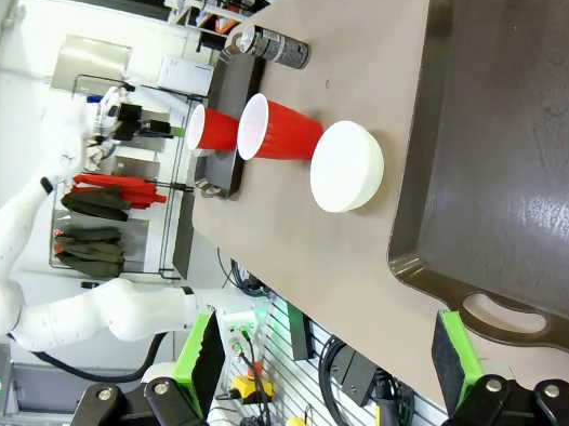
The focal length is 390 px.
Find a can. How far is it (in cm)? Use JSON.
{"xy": [263, 43], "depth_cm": 60.0}
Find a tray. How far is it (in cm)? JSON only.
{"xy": [529, 209], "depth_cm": 30.8}
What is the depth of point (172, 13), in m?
3.014
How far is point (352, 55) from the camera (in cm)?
54.8
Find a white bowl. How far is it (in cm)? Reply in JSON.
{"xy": [346, 171], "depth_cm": 45.2}
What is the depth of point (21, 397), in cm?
307.9
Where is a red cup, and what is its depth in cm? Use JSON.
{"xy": [275, 131], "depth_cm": 52.7}
